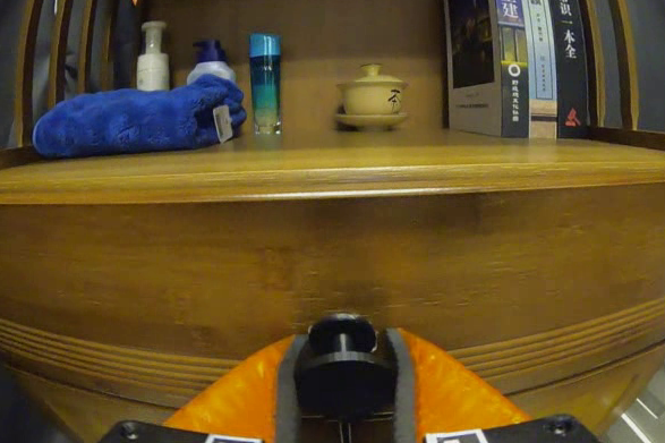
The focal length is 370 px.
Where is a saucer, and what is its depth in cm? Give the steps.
Position in the image: (369, 121)
Endpoints: (337, 120), (405, 120)
Size in pixels = 405 - 337 = 68 px
Actual size: about 8.0 cm
Depth = focal length * actual size / size in pixels = 370 * 8.0 / 68 = 43.5 cm
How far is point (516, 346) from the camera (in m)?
0.170
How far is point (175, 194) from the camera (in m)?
0.154
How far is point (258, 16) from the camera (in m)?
0.470
